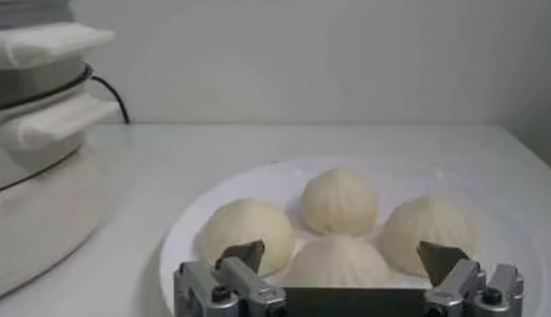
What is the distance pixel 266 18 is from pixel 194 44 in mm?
119

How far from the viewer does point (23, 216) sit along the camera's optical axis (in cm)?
34.5

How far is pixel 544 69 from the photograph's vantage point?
0.59m

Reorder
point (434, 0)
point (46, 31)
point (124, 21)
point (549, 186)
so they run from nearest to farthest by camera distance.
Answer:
point (46, 31)
point (549, 186)
point (434, 0)
point (124, 21)

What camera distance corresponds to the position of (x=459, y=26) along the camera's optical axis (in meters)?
0.58

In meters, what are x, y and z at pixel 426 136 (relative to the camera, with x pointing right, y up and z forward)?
(0.238, 0.034, 0.620)

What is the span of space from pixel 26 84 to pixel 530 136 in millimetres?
681

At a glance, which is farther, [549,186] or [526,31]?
[526,31]

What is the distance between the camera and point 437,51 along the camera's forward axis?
0.60 m

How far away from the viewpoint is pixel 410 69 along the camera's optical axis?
2.008ft

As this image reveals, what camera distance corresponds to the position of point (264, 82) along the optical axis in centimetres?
65.0

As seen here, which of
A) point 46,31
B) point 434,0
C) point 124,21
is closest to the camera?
point 46,31

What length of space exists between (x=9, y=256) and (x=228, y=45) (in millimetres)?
407

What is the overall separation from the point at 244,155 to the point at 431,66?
31.6cm

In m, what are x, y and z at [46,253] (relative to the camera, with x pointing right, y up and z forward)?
(-0.191, -0.080, 0.369)

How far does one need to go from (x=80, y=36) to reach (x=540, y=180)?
0.52 metres

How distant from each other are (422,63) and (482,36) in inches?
3.75

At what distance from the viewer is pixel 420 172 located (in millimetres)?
441

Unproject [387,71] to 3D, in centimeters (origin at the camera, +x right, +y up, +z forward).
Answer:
(17.5, 13.5, 61.8)

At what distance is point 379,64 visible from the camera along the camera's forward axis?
0.62 m

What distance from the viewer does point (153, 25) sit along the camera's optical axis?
64.0cm

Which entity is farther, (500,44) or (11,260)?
(500,44)
